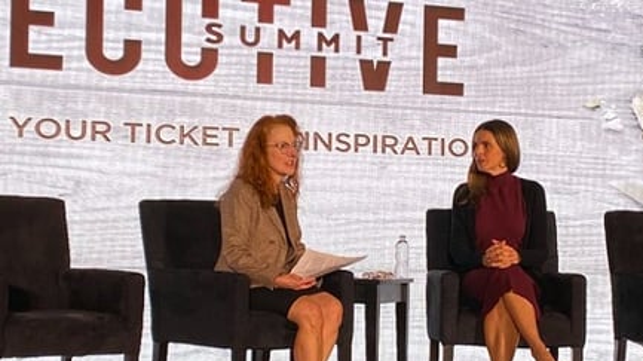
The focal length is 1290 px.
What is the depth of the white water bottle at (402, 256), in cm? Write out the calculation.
Edges: (401, 234), (401, 278)
Actual span ≈ 20.2 cm
Apparent span = 278 - 234 = 44 px
Depth = focal length × actual span / apparent span = 1290 × 20.2 / 44 = 592.2 cm
